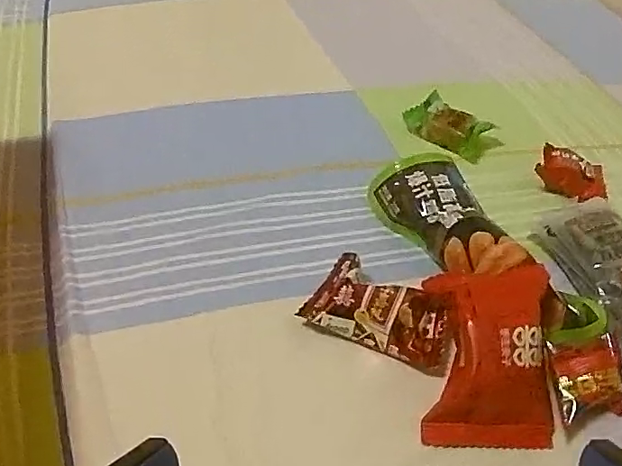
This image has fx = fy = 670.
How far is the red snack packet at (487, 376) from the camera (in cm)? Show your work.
Actual size ~ 6.0 cm
Opposite edges: (487, 275), (487, 446)
Apparent size = 446 - 275 = 171 px
Depth = focal length * actual size / apparent size = 670 * 6.0 / 171 = 23.5 cm
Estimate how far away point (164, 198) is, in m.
0.29
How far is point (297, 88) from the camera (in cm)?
36.5
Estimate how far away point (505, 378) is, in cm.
21.9
